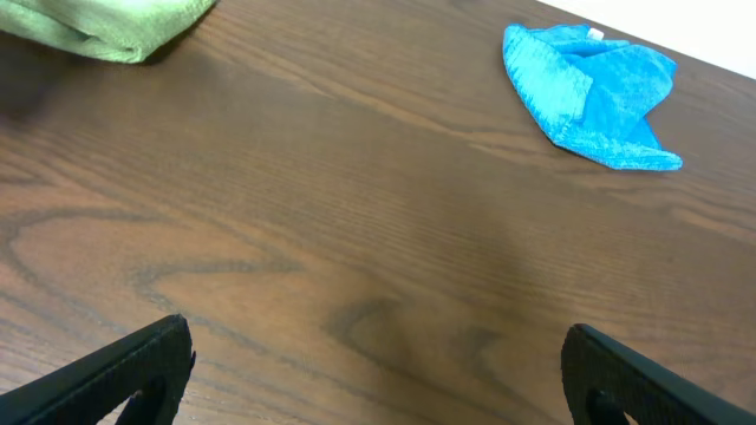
Camera frame vertical offset sign from the gripper's centerline for the green cloth at (109,30) = up
forward gap from the jaw tips along the tool axis to the green cloth at (109,30) = 282 millimetres
fingertip-to-green cloth at (109,30) lateral offset = left 227 millimetres
